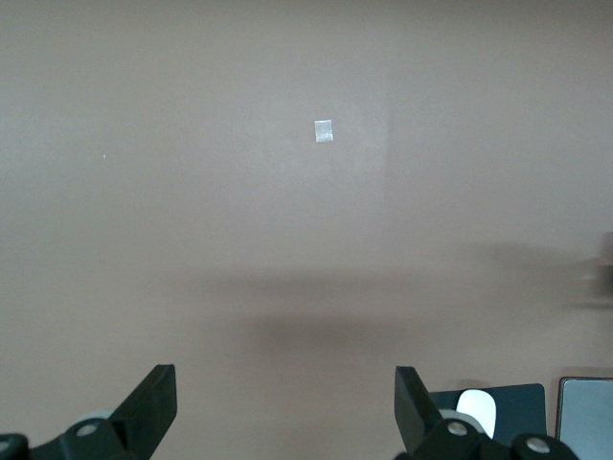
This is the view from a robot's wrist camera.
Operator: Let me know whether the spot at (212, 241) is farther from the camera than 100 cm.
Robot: no
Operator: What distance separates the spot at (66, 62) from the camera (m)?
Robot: 0.531
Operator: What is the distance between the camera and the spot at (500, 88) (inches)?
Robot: 20.4
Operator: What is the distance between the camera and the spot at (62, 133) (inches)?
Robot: 21.4
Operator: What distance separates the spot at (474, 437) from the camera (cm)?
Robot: 10.0
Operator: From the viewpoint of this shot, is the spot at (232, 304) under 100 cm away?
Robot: yes
